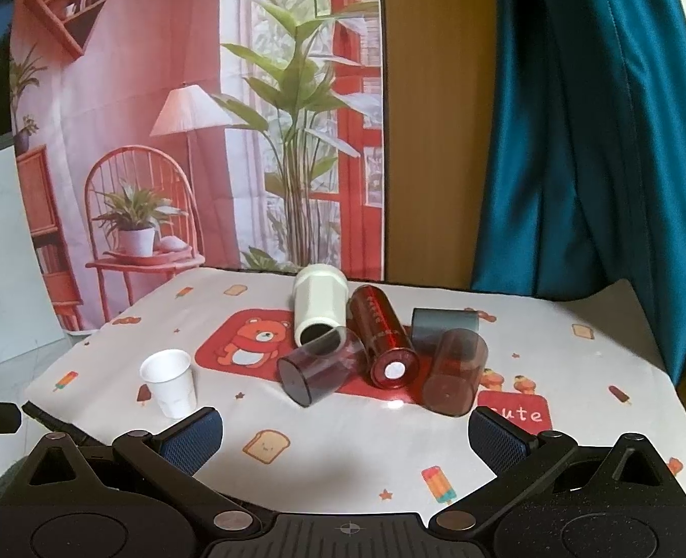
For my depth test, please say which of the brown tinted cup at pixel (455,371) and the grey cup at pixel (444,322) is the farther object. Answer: grey cup
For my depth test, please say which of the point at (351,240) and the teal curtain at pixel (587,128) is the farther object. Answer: point at (351,240)
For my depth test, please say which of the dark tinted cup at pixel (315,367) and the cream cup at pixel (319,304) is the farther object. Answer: cream cup
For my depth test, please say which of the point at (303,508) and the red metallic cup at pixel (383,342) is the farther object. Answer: red metallic cup at pixel (383,342)
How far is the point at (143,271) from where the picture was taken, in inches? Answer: 41.3
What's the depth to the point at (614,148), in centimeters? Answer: 40.9
